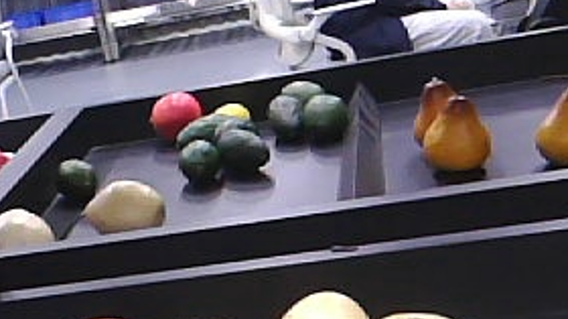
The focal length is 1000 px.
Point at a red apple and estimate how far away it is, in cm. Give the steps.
Location: (177, 108)
Opposite edges: (155, 128), (192, 96)
Span in pixels = √((192 - 155)² + (128 - 96)²) = 49 px
Real span ≈ 7.7 cm
Distance = focal length · real span / span in pixels = 1000 · 7.7 / 49 = 157.1 cm
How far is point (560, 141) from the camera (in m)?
1.12
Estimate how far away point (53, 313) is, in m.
0.87
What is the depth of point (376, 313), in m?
0.83
